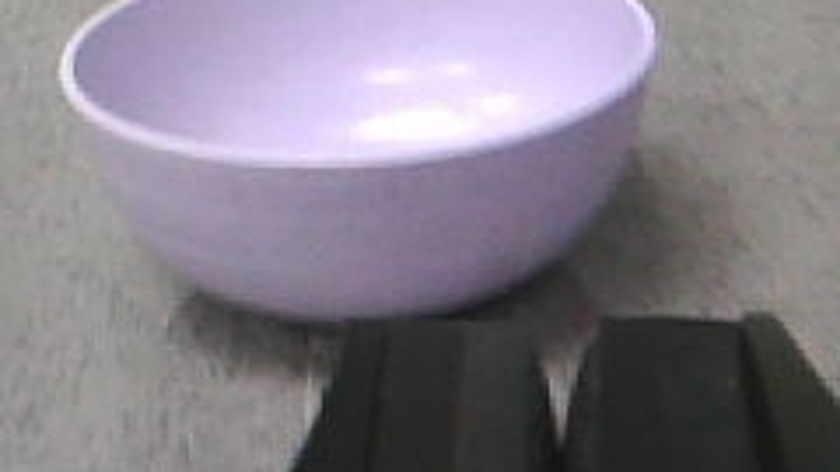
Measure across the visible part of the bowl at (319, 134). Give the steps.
True size ≈ 11.3 cm
Endpoints: (94, 151), (639, 110)
Apparent size = sqrt((639 - 94)^2 + (151 - 110)^2) = 547 px
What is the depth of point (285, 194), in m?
0.337
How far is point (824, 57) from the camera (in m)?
0.535
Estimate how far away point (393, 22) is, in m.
0.451
